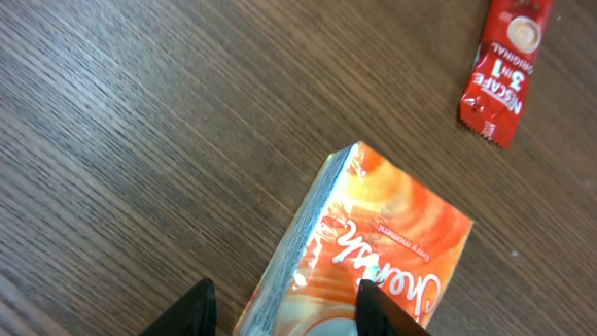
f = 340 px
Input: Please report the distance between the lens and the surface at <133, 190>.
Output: It's about 10.9 centimetres away.
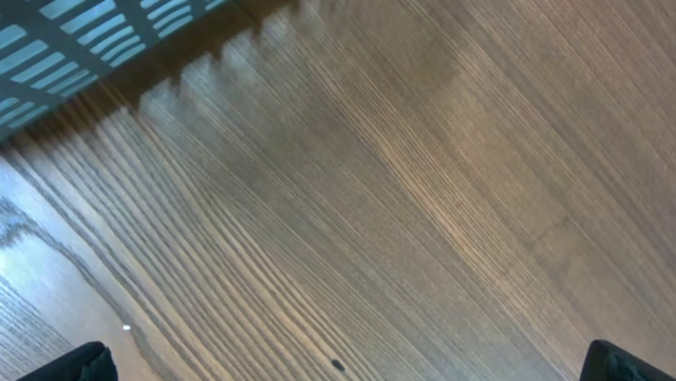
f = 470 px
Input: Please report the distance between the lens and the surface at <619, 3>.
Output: It's about 43.4 centimetres away.
